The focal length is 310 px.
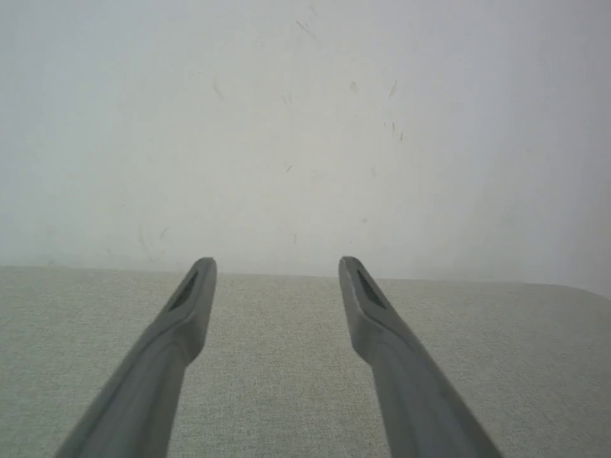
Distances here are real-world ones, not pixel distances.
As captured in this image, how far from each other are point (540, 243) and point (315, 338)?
0.639m

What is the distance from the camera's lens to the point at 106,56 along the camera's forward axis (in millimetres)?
409

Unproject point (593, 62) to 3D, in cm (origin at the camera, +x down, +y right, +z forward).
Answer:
(-28.6, 49.5, 52.8)

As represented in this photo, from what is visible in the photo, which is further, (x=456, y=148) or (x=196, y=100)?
(x=456, y=148)

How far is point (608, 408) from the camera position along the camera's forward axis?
268 mm

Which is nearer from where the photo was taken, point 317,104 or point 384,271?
point 317,104

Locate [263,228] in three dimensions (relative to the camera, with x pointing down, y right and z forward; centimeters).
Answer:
(-0.1, -7.8, 57.5)

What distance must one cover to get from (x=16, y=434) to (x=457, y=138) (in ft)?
2.147

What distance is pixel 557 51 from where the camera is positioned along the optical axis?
0.511 m

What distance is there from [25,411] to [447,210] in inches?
25.71

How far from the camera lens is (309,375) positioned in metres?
0.270

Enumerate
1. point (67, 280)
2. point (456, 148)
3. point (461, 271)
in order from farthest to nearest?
1. point (461, 271)
2. point (456, 148)
3. point (67, 280)

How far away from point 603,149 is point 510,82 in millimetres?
271

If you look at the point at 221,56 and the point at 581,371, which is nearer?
the point at 581,371

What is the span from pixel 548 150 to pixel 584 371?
17.52 inches

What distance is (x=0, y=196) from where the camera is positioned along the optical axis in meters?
0.469

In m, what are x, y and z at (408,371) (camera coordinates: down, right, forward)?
(0.031, 0.022, 0.069)

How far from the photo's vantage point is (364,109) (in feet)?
1.648

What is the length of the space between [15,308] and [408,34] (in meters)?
0.614

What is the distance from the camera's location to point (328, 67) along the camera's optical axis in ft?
1.524

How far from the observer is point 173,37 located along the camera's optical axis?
413 millimetres

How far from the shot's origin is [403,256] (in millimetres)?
658

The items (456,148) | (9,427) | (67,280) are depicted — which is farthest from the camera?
(456,148)
